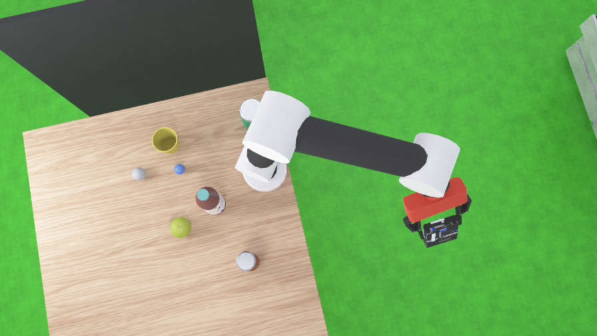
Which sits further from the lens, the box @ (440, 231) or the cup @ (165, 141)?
The cup.

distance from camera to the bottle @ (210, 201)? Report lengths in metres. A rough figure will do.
1.4 meters.

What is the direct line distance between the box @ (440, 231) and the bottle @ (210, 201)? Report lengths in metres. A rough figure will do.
0.6 meters.

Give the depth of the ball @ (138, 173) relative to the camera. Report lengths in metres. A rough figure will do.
1.5 meters.

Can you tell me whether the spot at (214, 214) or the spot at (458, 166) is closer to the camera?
The spot at (214, 214).

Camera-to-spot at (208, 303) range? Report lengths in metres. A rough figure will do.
1.5 meters.

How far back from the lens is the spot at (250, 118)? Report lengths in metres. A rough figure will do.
1.5 meters.

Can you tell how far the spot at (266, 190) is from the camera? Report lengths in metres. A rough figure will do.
1.5 meters.

